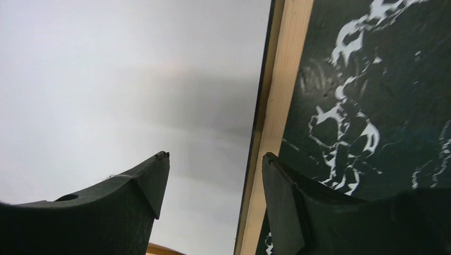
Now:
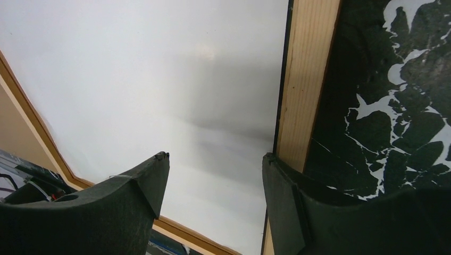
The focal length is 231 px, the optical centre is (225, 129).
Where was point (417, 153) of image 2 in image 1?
[354, 144]
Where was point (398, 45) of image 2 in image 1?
[341, 74]
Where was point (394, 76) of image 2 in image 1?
[339, 93]
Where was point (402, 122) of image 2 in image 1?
[345, 124]
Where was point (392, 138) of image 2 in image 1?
[339, 135]
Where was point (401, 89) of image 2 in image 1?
[343, 101]
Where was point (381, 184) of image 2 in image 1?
[333, 170]
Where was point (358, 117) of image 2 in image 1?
[317, 122]
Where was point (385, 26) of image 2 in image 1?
[332, 62]
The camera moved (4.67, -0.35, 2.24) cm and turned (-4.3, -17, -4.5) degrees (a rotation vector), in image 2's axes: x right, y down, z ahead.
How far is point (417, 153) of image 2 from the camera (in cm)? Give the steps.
Same point in image 1: (354, 144)
Lens distortion: small
Corrected for the turn = (354, 144) rotated by (4.3, 17, 4.5) degrees = (463, 144)
Disparity in x = 463 - 417 = 46 px
Pixels from centre = 463 - 225 = 238 px
Depth = (focal length × move right - pixels from centre × move ahead) / disparity = (231 × 4.67 - 238 × 2.24) / 46 = (1078.77 - 533.12) / 46 = 545.65 / 46 = 11.9 cm
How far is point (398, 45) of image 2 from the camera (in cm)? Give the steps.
Same point in image 1: (341, 74)
Lens distortion: small
Corrected for the turn = (341, 74) rotated by (4.3, 17, 4.5) degrees = (456, 54)
Disparity in x = 456 - 398 = 58 px
Pixels from centre = 456 - 225 = 231 px
Depth = (focal length × move right - pixels from centre × move ahead) / disparity = (231 × 4.67 - 231 × 2.24) / 58 = (1078.77 - 517.44) / 58 = 561.33 / 58 = 9.7 cm
